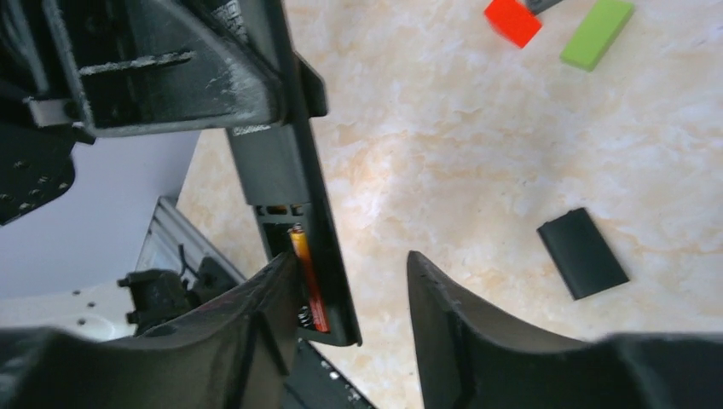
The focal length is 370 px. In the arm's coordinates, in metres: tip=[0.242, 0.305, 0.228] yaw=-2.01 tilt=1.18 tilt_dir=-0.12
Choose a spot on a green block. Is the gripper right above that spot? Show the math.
Green block: at (597, 32)
Going straight down, the gripper lands at: (351, 257)
Gap right in the image ≈ 0.089 m
Gap up in the image ≈ 0.179 m
Image right, in the arm's axes = (cos(yaw), sin(yaw)) = (cos(-2.01), sin(-2.01)) = (-0.425, -0.905)
Image up, in the arm's axes = (-sin(yaw), cos(yaw)) = (0.905, -0.425)
Move = gap right × image right + gap up × image up = 0.089 × (-0.425, -0.905) + 0.179 × (0.905, -0.425) = (0.124, -0.157) m
Target = tip + move = (0.242, 0.305) + (0.124, -0.157) = (0.366, 0.148) m
Length of the move = √(0.124² + (-0.157)²) = 0.200 m
Lined up (within 0.02 m)? 0.200 ≥ 0.02, so no
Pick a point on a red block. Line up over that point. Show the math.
Red block: at (512, 19)
Going straight down, the gripper lands at: (351, 257)
Gap right in the image ≈ 0.030 m
Gap up in the image ≈ 0.213 m
Image right, in the arm's axes = (cos(yaw), sin(yaw)) = (cos(-2.01), sin(-2.01)) = (-0.425, -0.905)
Image up, in the arm's axes = (-sin(yaw), cos(yaw)) = (0.905, -0.425)
Move = gap right × image right + gap up × image up = 0.030 × (-0.425, -0.905) + 0.213 × (0.905, -0.425) = (0.180, -0.118) m
Target = tip + move = (0.242, 0.305) + (0.180, -0.118) = (0.422, 0.187) m
Length of the move = √(0.180² + (-0.118)²) = 0.215 m
Lined up before moving (within 0.02 m)? 0.215 ≥ 0.02, so no
